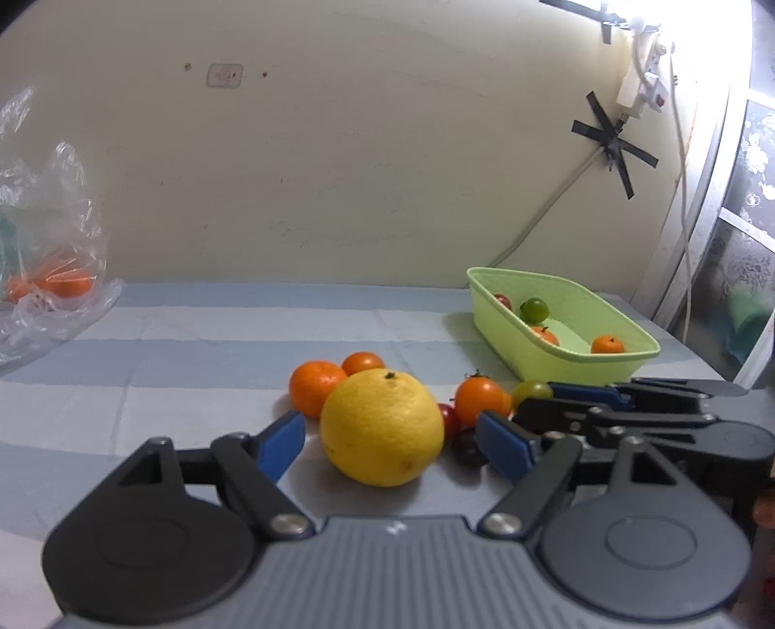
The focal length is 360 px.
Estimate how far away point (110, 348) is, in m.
0.225
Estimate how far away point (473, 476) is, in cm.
20.4
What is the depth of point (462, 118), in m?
0.347
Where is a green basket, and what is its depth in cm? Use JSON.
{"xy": [580, 315], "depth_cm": 40.2}
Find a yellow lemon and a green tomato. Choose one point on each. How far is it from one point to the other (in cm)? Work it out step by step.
Yellow lemon: pixel (380, 422), depth: about 16.3 cm
Green tomato: pixel (526, 389), depth: about 20.8 cm
Gap in the image plane: about 8.7 cm
Depth gap = 20.8 - 16.3 = 4.5 cm
Total distance = sqrt(gap in the image plane^2 + depth gap^2) = sqrt(8.7^2 + 4.5^2) = 9.8 cm
